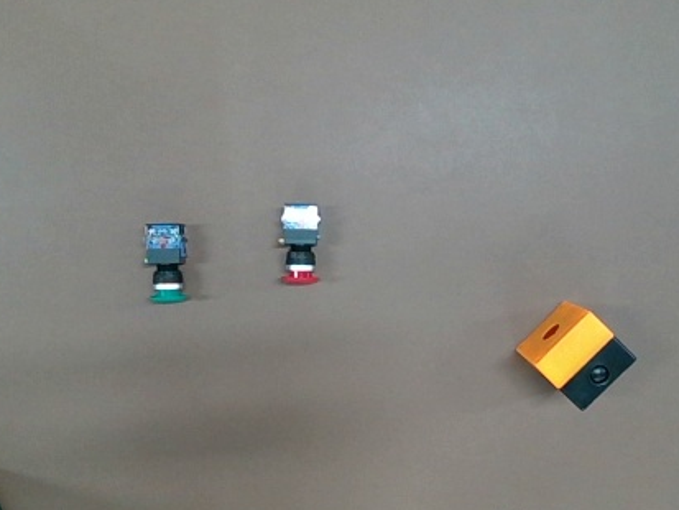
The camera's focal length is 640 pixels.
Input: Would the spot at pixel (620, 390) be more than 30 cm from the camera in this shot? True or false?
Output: True.
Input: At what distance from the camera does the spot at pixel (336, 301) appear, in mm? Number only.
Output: 657
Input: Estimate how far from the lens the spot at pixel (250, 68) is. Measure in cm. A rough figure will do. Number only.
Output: 64
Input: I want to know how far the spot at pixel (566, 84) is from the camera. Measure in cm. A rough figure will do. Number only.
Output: 64
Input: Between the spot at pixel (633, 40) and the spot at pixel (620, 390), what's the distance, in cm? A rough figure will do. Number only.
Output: 35
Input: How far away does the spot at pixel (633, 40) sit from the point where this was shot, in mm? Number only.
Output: 631
